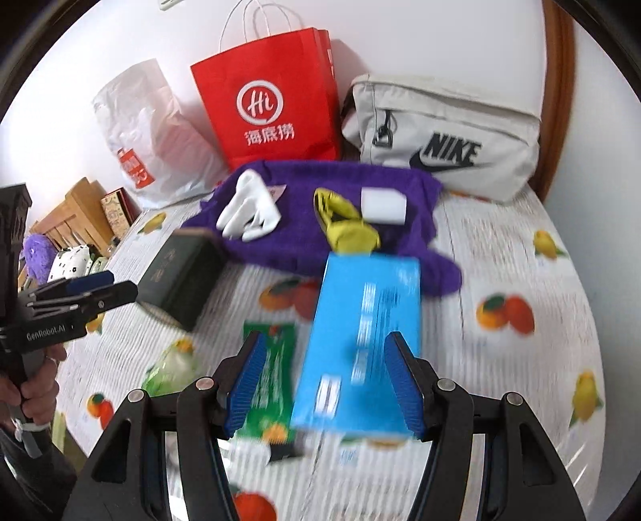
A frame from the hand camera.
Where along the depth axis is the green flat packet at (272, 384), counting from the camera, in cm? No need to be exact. Roughly 21 cm.
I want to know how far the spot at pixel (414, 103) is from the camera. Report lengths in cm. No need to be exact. The depth is 29 cm.
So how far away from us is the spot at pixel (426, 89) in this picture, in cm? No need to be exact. Around 27 cm.
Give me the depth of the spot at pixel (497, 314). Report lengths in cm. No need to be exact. Looks like 22 cm.
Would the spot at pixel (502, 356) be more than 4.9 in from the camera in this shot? yes
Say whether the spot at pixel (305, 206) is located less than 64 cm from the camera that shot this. yes
